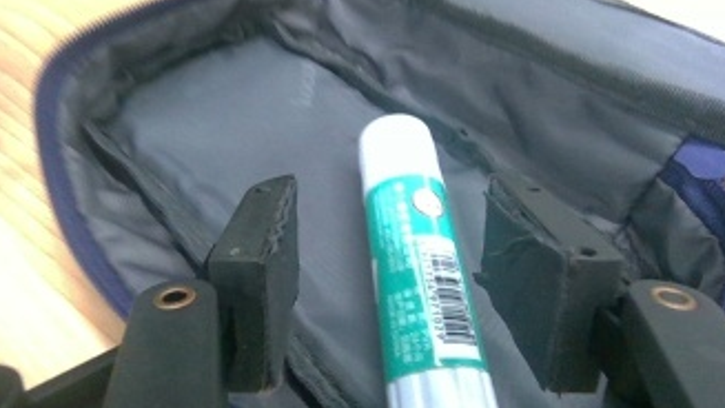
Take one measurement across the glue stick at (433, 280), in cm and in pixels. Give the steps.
Actual size ≈ 2.3 cm
Opposite edges: (375, 289), (465, 276)
Apparent size = √((465 − 375)² + (289 − 276)²) = 91 px
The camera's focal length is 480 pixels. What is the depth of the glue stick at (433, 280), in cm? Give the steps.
Distance = focal length × actual size / apparent size = 480 × 2.3 / 91 = 12.1 cm
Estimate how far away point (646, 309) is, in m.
0.063
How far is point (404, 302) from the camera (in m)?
0.121
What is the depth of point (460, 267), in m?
0.125
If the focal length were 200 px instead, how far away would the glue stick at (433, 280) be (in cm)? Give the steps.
Distance = focal length × actual size / apparent size = 200 × 2.3 / 91 = 5.1 cm
